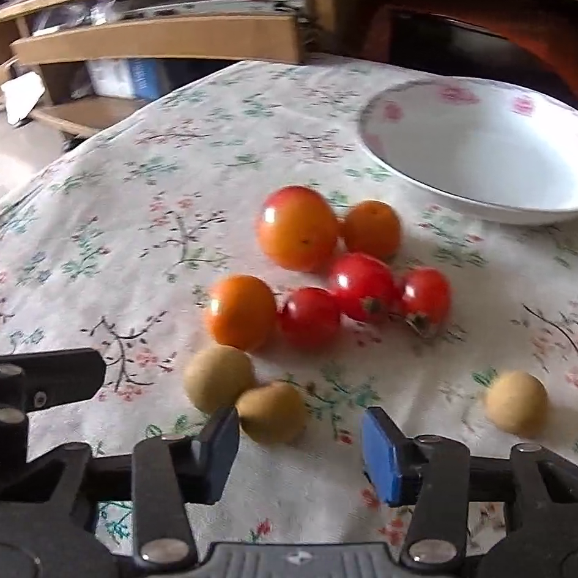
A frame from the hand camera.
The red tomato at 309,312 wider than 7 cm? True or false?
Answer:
false
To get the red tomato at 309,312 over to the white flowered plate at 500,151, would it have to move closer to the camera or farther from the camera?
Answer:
farther
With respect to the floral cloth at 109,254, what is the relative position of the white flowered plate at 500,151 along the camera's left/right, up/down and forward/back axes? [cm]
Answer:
right 26.3 cm, up 8.0 cm, forward 3.1 cm
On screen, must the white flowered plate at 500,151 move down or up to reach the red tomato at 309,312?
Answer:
down
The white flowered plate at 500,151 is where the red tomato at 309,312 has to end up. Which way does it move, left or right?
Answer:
right
